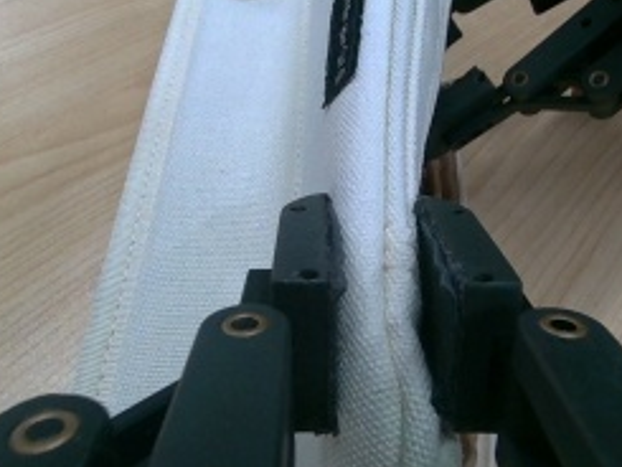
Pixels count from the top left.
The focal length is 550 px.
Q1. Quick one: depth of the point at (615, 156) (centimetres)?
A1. 25.3 cm.

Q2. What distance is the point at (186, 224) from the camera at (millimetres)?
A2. 187 mm.

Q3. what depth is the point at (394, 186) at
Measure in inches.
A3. 4.4 in.

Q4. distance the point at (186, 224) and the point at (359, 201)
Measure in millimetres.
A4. 92 mm.

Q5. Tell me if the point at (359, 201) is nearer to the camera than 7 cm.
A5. No.

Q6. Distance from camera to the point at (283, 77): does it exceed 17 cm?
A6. Yes.

